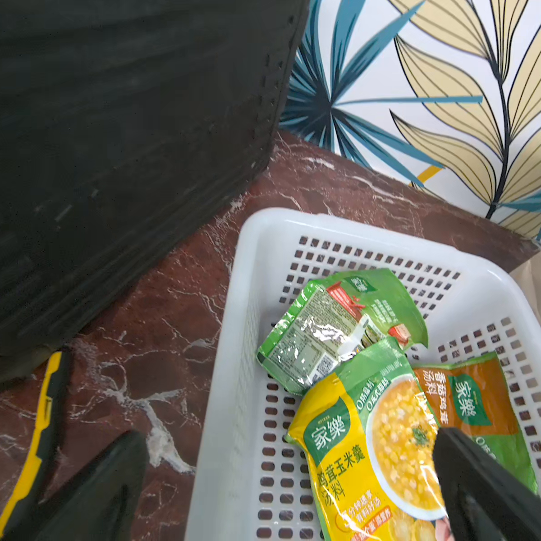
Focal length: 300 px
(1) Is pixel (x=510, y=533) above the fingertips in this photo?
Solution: no
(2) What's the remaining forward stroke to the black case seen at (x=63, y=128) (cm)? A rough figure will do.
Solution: 9 centimetres
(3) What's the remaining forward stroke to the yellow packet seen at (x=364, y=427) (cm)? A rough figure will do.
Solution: 10 centimetres
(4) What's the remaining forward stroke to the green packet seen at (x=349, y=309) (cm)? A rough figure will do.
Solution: 19 centimetres
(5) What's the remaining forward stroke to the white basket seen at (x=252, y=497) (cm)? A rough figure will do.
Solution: 7 centimetres
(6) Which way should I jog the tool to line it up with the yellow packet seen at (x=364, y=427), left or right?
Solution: right
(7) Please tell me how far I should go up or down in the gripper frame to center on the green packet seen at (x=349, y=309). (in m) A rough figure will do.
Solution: down by 0.08 metres
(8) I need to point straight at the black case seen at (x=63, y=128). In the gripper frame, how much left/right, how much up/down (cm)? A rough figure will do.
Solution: left by 11 centimetres, then up by 8 centimetres
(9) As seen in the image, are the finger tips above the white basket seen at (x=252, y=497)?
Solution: yes
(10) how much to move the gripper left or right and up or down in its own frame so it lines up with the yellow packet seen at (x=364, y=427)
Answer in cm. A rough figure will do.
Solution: right by 6 centimetres, then down by 13 centimetres
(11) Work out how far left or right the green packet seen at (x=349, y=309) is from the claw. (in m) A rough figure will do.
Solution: right by 0.06 metres
